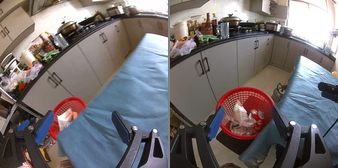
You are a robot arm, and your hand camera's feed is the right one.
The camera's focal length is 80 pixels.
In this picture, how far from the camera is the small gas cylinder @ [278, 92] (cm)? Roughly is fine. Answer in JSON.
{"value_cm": 101}
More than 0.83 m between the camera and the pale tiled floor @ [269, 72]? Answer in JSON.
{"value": true}
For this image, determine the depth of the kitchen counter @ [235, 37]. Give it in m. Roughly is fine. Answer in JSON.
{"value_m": 0.65}
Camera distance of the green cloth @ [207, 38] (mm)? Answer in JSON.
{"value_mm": 500}
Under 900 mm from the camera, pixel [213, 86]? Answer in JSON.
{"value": true}
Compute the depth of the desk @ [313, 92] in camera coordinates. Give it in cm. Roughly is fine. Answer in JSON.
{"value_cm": 25}
